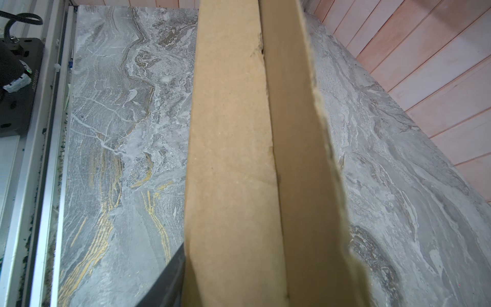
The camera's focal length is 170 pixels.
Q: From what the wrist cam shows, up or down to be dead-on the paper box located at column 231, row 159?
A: up
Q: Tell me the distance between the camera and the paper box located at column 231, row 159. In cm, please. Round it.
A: roughly 8 centimeters
